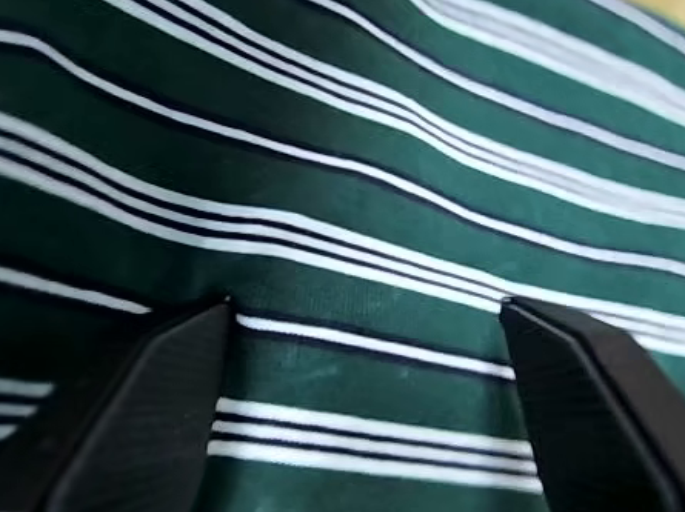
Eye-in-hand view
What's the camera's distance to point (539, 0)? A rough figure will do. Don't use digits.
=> Fourteen centimetres
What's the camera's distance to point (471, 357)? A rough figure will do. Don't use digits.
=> Ten centimetres
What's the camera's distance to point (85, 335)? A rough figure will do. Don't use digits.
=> Eight centimetres
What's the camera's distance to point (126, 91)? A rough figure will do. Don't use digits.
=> Nine centimetres
